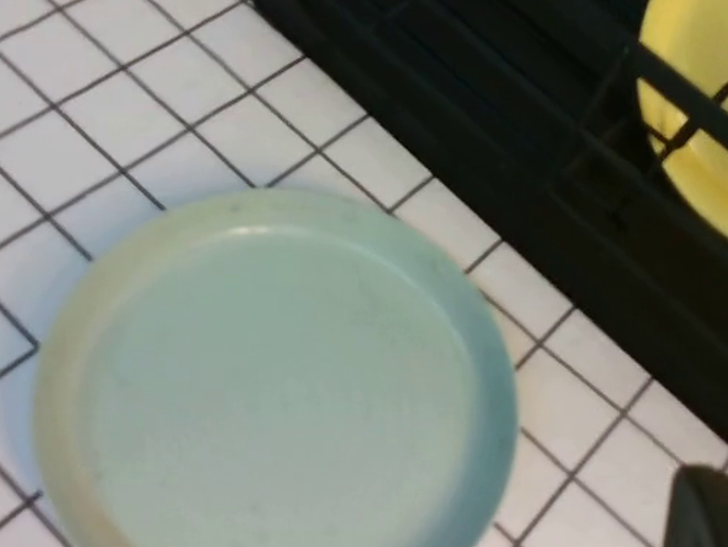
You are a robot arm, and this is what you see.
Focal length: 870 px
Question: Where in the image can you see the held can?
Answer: I don't see any held can in this image.

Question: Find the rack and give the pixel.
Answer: (531, 116)

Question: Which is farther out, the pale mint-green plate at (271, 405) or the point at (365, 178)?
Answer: The point at (365, 178).

